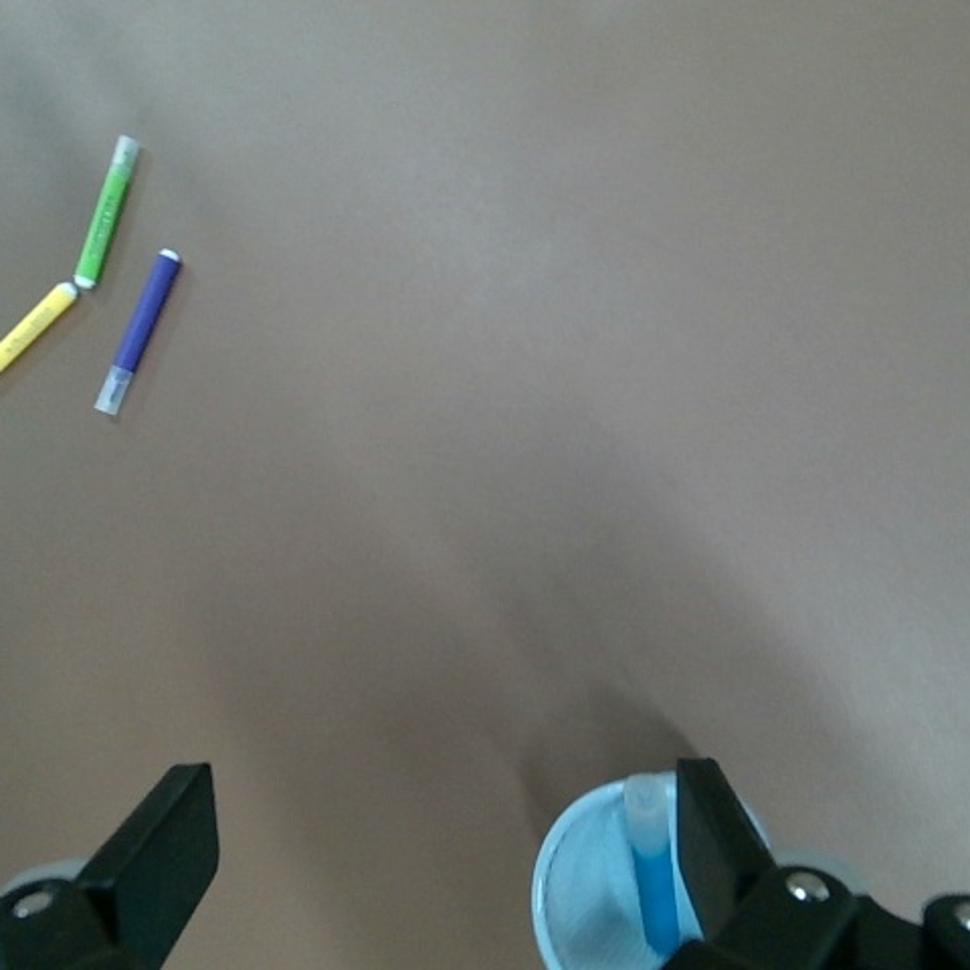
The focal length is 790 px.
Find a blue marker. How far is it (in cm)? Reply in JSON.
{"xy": [166, 263], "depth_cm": 58.8}
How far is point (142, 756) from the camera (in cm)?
50.0
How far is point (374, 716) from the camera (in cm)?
44.5
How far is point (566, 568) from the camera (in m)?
0.423
